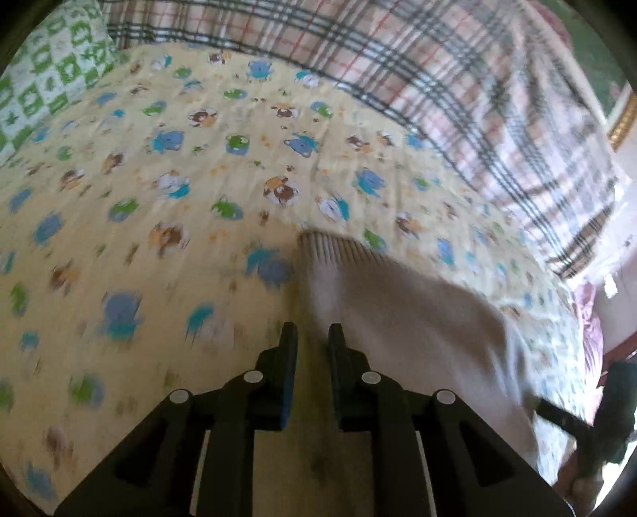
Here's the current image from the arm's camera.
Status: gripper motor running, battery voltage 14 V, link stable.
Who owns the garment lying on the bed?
The photo can't tell.

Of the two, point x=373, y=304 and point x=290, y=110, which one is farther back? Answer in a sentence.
I think point x=290, y=110.

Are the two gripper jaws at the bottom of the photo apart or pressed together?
The two jaws are apart, with a gap between them.

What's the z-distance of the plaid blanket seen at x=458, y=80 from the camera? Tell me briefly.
Close to 21.9 cm.

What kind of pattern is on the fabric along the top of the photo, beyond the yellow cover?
It has a plaid pattern of crossing dark and red lines on a pale background.

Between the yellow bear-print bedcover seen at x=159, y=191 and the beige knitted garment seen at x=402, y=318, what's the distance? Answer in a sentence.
I'd say 20.1 cm.

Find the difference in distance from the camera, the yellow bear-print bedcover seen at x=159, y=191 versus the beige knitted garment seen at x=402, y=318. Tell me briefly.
Close to 2.8 cm.

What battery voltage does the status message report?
14 V

